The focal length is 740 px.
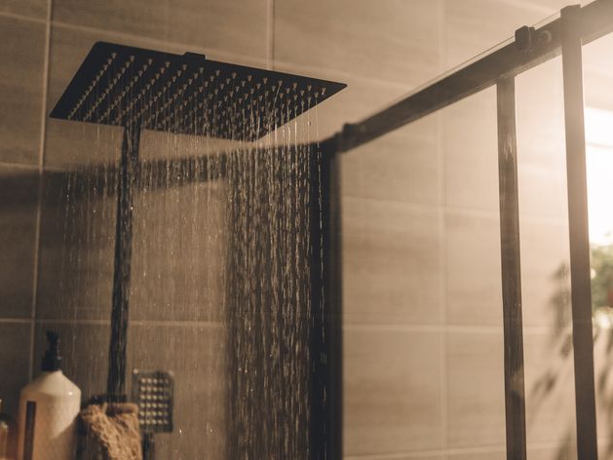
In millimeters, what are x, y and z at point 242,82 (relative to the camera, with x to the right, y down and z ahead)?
(-95, -220, 1105)

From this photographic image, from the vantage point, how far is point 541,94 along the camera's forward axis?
1002 mm

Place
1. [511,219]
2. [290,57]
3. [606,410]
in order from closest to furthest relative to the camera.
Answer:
1. [606,410]
2. [511,219]
3. [290,57]

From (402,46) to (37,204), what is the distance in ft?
2.74

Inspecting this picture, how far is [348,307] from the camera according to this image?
1445 millimetres

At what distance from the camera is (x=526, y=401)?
39.7 inches

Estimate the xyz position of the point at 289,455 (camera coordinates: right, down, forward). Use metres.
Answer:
(-0.03, 0.42, 1.38)

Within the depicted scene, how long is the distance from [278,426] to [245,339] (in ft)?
0.57

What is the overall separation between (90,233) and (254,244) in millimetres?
293

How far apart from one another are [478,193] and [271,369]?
522 millimetres

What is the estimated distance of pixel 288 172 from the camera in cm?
143

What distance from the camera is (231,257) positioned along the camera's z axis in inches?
53.8

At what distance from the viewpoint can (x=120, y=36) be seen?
1.35 m

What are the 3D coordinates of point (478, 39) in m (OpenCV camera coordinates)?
(0.40, -0.44, 1.69)

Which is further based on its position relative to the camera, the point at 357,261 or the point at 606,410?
the point at 357,261

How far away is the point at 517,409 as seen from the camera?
3.34 ft

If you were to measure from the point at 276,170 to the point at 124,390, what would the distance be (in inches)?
18.9

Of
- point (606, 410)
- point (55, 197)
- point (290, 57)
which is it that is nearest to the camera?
point (606, 410)

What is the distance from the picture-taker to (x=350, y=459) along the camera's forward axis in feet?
4.59

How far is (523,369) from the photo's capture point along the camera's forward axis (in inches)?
40.1

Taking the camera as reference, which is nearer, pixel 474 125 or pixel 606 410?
pixel 606 410

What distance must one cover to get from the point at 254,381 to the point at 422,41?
833 mm
